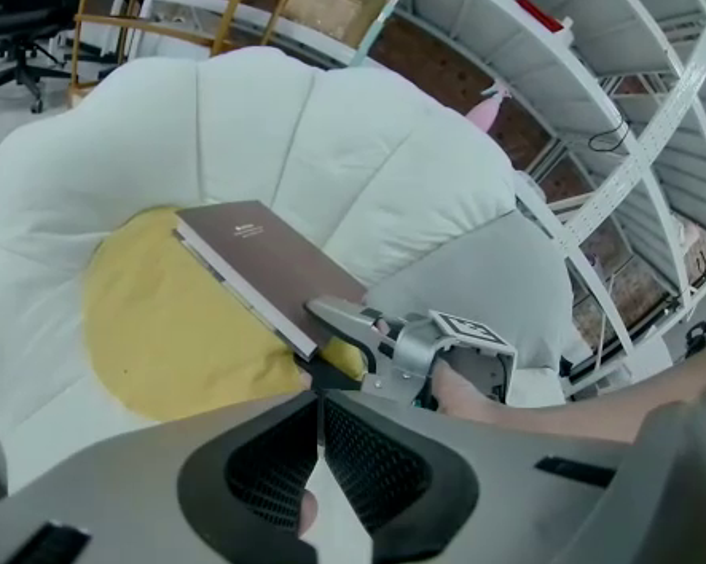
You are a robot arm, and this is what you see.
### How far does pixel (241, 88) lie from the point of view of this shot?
32.5 centimetres.

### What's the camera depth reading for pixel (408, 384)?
15.3 centimetres.

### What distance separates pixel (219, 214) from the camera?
29.0 centimetres.

